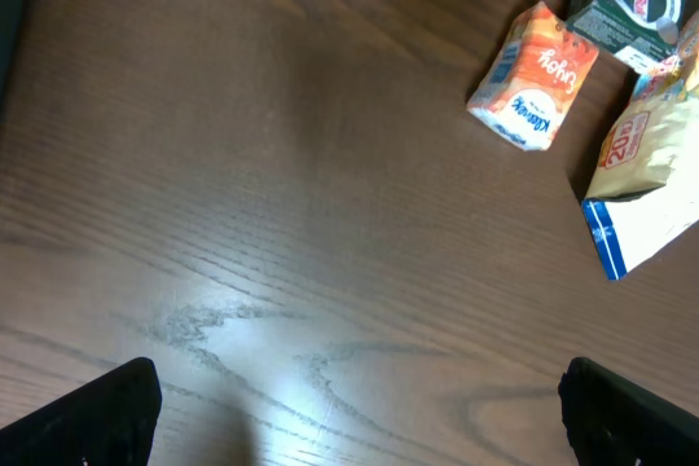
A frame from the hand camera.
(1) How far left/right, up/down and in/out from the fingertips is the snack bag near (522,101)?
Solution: 3.9 inches right, 1.3 inches up and 7.3 inches forward.
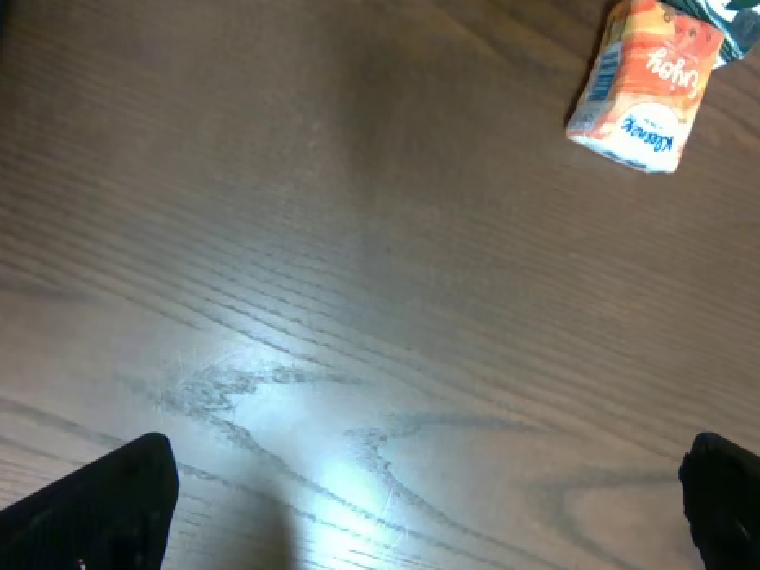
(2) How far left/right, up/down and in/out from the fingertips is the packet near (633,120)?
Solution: 3.9 inches right, 1.1 inches up and 7.4 inches forward.
